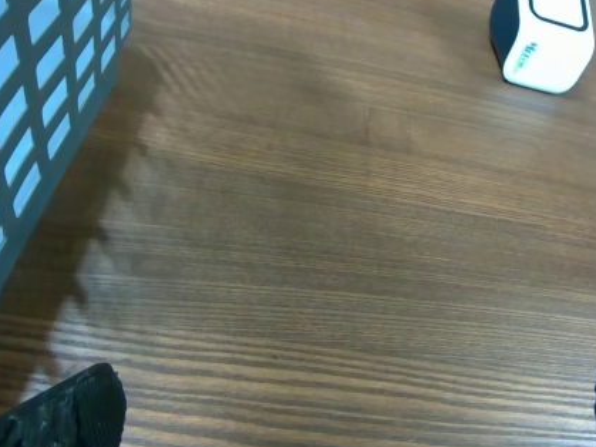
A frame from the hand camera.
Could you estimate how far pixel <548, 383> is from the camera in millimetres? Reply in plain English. Seen from the camera, pixel <548, 383> lies at a depth of 268 millimeters.
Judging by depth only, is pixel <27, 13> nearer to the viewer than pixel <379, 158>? yes
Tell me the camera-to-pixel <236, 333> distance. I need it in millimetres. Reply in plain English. The range from the camera to pixel <236, 333> is 256 millimeters.
